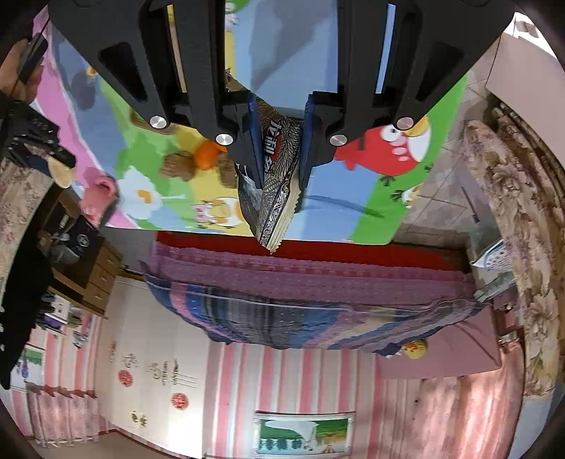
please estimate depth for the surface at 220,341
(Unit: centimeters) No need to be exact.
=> Roughly 228 cm.
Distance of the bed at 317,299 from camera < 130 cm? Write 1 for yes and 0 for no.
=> 1
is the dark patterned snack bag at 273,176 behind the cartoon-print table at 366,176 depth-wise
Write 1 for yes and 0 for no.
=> 0
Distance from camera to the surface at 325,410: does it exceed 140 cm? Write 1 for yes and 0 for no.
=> 1
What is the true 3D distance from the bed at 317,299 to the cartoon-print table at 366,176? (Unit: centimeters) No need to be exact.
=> Roughly 81 cm.
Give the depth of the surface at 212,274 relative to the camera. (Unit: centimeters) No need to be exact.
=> Roughly 101 cm.
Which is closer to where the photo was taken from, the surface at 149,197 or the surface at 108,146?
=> The surface at 108,146.
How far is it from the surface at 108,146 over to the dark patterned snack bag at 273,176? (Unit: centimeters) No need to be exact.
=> Roughly 34 cm.
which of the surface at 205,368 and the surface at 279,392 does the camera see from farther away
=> The surface at 279,392.
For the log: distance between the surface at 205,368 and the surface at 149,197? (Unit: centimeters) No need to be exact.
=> Roughly 220 cm.
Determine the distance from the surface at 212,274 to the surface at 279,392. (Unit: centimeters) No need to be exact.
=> Roughly 224 cm.
